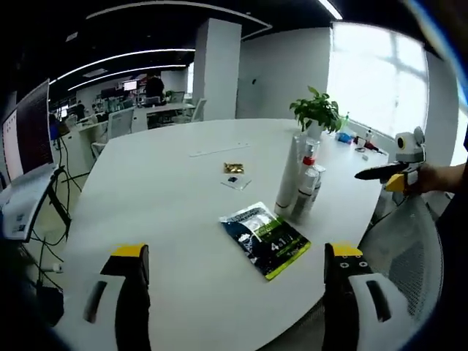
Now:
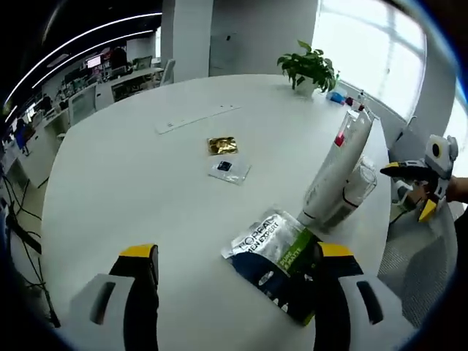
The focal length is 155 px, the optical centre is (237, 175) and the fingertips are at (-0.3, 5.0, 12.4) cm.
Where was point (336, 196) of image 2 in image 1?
[292, 188]
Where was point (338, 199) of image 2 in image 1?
[295, 192]
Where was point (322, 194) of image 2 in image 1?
[282, 187]
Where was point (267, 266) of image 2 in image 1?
[246, 232]
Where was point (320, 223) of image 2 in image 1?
[289, 213]
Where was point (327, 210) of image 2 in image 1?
[290, 201]
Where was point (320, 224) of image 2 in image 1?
[289, 213]
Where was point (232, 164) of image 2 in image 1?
[238, 179]
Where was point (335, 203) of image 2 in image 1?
[294, 195]
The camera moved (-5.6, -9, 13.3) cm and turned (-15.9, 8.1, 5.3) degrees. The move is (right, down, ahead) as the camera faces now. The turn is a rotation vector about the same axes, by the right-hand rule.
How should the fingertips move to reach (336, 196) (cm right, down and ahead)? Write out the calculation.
In image 1: (292, 188)
Lens distortion: too large to triangulate
Depth by eye ≈ 16.0 cm
Right of the camera ≈ 12.1 cm
Down from the camera ≈ 2.5 cm
From the fingertips = (right, down, depth) − fingertips = (12.1, 2.5, 16.0) − (-0.3, 5.0, 12.4) = (12.4, -2.5, 3.6) cm
Between the fingers? no
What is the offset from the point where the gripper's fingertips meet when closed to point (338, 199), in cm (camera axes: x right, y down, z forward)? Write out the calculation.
In image 1: (295, 192)
Lens distortion: too large to triangulate
Depth by eye ≈ 16.5 cm
Right of the camera ≈ 12.9 cm
Down from the camera ≈ 3.1 cm
From the fingertips = (right, down, depth) − fingertips = (12.9, 3.1, 16.5) − (-0.3, 5.0, 12.4) = (13.2, -1.9, 4.1) cm
Between the fingers? no
